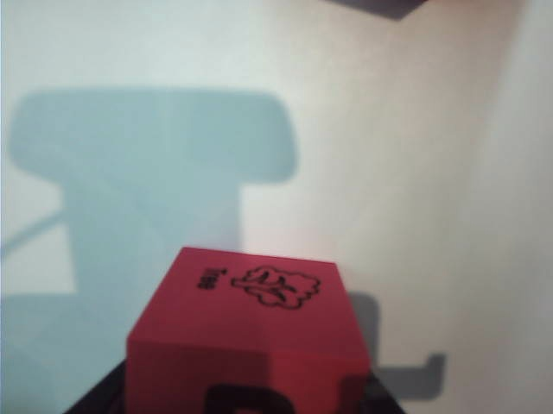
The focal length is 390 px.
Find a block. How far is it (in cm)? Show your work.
Position in the image: (238, 332)
Edges: (131, 330), (359, 330)
Apparent size = 359 - 131 = 228 px
Real size ≈ 5.0 cm
Distance from the camera = focal length × real size / apparent size = 390 × 5.0 / 228 = 8.6 cm
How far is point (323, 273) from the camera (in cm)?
12.1
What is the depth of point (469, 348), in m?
0.142
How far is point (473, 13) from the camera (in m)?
0.110
